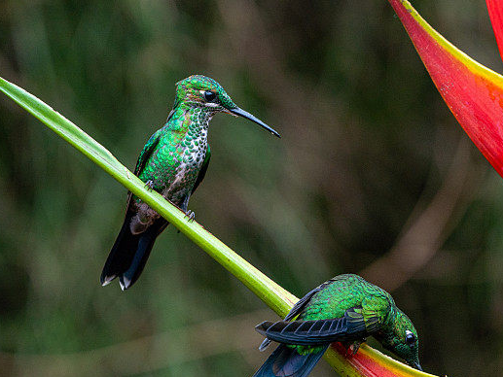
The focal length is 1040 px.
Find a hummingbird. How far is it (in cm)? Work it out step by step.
Position in the image: (170, 171)
Opposite edges: (106, 284), (215, 82)
Span in the image = sqrt((215 - 106)^2 + (284 - 82)^2) = 230 px
Physical span: about 8.6 cm
Distance from the camera = focal length * physical span / span in the image = 1040 * 8.6 / 230 = 38.9 cm
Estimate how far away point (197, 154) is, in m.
0.40
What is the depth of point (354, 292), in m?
0.37
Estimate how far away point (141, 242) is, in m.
0.39
